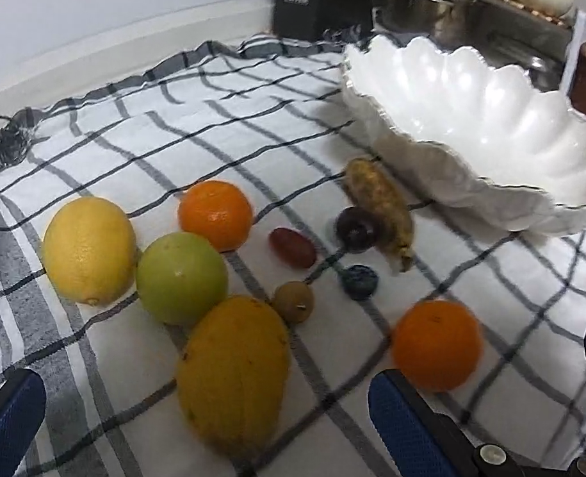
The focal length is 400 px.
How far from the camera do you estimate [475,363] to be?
6.61 inches

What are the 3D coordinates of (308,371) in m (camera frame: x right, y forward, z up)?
(0.009, 0.192, -0.066)

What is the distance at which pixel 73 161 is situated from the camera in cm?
30.3

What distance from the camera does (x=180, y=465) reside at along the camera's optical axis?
0.493 ft

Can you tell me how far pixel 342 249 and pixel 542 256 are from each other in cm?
16.7

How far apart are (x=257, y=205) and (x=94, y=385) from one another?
16.1 cm

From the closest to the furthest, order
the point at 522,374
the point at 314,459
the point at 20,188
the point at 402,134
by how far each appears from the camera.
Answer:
the point at 314,459 < the point at 522,374 < the point at 402,134 < the point at 20,188

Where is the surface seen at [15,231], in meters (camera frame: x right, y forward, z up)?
(-0.206, 0.241, 0.008)

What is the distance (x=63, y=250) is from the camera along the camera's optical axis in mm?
176

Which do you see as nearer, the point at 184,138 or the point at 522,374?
the point at 522,374

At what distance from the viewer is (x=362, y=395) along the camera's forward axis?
185 millimetres

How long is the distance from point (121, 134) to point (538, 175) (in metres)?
0.404

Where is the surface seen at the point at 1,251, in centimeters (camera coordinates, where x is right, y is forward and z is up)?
(-20.3, 22.2, -0.7)

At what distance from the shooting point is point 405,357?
17.5 centimetres

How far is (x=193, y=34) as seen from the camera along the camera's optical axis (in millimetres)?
491

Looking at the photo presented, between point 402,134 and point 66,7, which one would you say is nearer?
point 402,134

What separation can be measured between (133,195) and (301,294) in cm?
15.5

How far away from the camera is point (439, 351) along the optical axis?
16.7 centimetres

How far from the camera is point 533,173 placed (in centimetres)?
33.9

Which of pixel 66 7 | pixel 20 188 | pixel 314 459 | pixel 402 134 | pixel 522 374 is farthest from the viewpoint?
pixel 66 7

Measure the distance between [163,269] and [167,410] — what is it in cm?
6.9

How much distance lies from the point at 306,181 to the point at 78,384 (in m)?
0.212

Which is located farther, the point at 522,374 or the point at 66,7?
the point at 66,7
